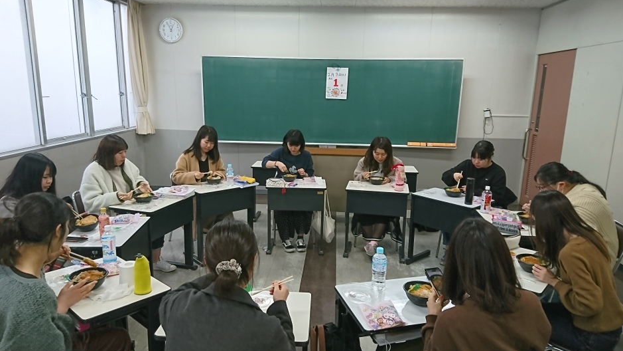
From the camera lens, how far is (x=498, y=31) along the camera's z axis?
5628mm

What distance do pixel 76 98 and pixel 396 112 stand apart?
417 cm

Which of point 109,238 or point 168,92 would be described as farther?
point 168,92

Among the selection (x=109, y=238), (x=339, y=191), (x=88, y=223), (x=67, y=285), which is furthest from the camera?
(x=339, y=191)

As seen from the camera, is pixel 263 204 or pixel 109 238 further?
pixel 263 204

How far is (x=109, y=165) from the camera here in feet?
10.8

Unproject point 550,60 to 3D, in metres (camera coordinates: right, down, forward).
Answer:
(3.12, -1.50, 5.25)

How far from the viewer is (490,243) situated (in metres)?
1.37

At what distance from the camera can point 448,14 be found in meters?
5.61

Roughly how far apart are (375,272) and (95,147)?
4.20 meters

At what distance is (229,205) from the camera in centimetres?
399

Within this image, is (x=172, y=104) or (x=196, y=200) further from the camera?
(x=172, y=104)

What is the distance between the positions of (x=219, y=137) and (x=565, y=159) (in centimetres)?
460

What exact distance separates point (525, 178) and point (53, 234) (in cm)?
597

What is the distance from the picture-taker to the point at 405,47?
5732 mm

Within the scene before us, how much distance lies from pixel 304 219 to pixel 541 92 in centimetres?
378

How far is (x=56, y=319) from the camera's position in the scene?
1487mm

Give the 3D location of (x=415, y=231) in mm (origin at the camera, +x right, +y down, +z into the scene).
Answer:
(1255, 677, 4807)

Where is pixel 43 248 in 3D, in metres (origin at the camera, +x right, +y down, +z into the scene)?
(-1.08, 0.30, 1.59)

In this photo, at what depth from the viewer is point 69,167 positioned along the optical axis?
175 inches

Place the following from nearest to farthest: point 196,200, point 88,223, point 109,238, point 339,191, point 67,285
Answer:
point 67,285
point 109,238
point 88,223
point 196,200
point 339,191

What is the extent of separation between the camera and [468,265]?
1.40 m

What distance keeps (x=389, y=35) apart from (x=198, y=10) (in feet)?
9.16
